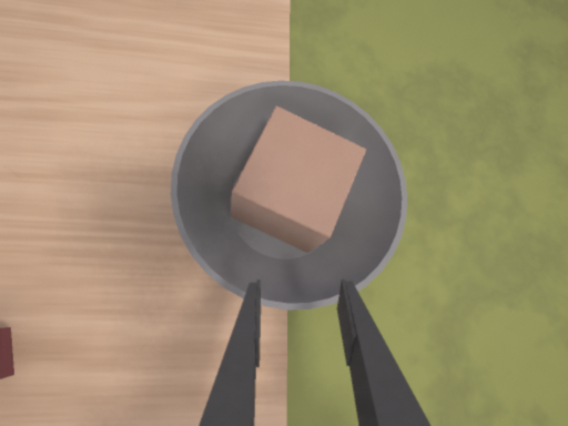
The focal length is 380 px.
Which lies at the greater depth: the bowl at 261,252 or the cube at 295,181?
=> bowl
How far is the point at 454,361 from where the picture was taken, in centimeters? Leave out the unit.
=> 22.3
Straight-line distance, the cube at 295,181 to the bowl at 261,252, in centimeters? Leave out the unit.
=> 5.9
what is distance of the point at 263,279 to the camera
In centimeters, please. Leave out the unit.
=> 20.2
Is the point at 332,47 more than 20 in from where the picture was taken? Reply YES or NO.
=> NO.
